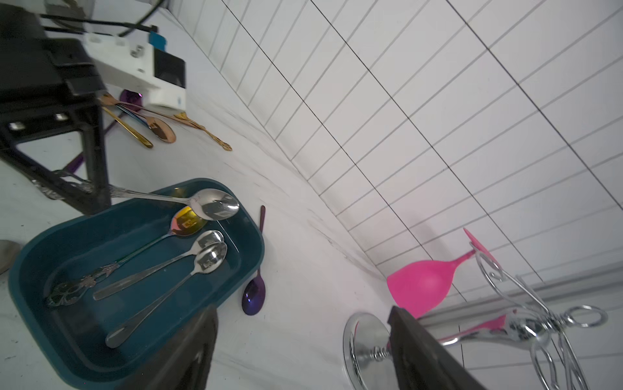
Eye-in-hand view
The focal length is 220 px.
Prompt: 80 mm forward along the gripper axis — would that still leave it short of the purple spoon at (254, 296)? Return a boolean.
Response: True

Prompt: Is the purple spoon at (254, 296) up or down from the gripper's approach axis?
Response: down

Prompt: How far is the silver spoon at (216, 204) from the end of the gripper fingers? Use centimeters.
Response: 24.7

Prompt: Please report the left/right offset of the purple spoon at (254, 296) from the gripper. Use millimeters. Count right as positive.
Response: -81

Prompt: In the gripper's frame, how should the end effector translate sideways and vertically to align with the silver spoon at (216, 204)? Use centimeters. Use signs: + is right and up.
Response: (-12.3, -6.0)

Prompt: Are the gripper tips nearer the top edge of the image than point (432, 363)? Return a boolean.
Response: True

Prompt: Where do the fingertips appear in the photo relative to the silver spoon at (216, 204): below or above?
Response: Below

